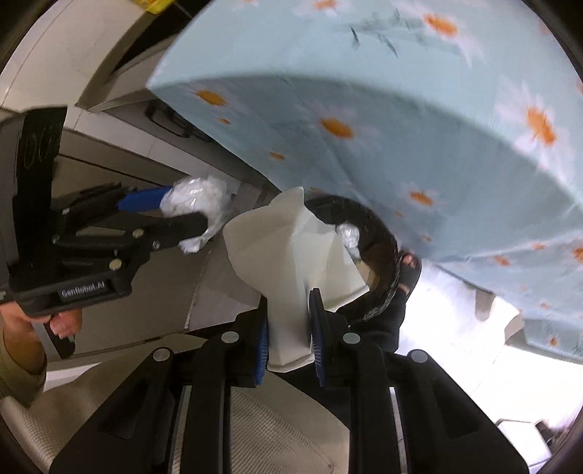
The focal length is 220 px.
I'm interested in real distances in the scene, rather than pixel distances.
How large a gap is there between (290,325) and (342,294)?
40 millimetres

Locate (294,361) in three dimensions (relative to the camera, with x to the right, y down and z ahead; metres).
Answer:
(0.003, 0.059, 0.099)

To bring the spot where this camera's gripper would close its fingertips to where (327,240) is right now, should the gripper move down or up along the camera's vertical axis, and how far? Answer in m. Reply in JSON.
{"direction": "up", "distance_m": 0.037}

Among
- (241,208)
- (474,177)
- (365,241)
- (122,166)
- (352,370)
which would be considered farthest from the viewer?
(241,208)

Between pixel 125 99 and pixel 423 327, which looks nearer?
pixel 125 99

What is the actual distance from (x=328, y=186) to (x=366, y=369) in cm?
31.4

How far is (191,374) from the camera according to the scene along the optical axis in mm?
62

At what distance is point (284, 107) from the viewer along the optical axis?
0.128m

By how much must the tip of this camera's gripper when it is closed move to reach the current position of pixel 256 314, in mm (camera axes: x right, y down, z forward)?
(-15, -5, -36)

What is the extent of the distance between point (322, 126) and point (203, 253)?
1128 mm

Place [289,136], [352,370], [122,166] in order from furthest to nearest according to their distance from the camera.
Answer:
[122,166]
[289,136]
[352,370]

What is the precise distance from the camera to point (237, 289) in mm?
1093

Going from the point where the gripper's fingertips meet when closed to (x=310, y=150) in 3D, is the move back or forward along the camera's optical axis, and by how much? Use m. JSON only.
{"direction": "forward", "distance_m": 0.069}

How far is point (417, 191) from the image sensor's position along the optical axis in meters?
0.157

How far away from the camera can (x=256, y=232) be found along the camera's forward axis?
0.110m

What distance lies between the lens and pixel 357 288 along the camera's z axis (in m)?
0.126

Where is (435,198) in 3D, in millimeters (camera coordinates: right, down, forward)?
(116, -34, 148)

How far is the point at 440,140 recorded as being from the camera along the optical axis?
81 mm

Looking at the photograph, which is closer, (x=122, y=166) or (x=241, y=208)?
(x=122, y=166)

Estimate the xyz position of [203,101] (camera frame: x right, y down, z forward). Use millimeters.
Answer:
(-74, -123, 157)

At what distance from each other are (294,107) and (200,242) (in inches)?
4.84

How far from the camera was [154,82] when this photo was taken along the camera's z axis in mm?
143

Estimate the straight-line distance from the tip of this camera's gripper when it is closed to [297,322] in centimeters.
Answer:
3.1

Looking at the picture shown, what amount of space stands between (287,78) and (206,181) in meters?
0.091

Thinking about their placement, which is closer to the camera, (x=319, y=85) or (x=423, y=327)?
(x=319, y=85)

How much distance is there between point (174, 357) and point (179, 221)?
0.088 meters

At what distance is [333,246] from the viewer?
12.6 centimetres
